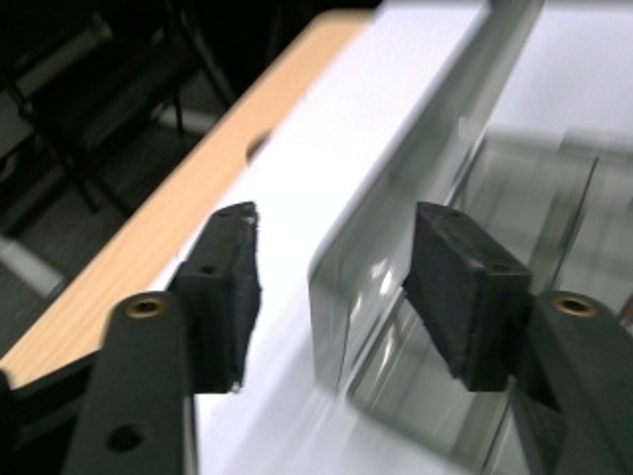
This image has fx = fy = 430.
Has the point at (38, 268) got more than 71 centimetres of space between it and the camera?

Yes

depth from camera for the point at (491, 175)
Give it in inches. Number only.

12.3

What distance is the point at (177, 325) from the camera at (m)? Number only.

0.067

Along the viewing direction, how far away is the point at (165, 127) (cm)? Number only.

168.6

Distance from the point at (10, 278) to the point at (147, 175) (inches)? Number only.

21.4

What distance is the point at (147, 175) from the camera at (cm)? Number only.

152.2

